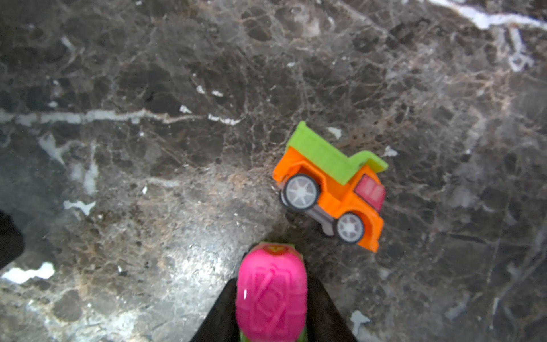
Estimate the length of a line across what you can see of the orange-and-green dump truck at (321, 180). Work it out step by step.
True size: about 4.2 cm
Edges: (279, 162), (381, 207)
Size in the image = sqrt((381 - 279)^2 + (207 - 162)^2) = 111 px
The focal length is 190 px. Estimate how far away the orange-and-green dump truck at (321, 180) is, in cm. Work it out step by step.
Depth = focal length * true size / size in the image = 190 * 4.2 / 111 = 7.2 cm
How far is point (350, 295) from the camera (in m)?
0.097
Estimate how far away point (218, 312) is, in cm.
6.9
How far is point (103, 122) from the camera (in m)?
0.106
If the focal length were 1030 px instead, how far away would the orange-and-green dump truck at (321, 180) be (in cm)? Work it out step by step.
Depth = focal length * true size / size in the image = 1030 * 4.2 / 111 = 39.0 cm
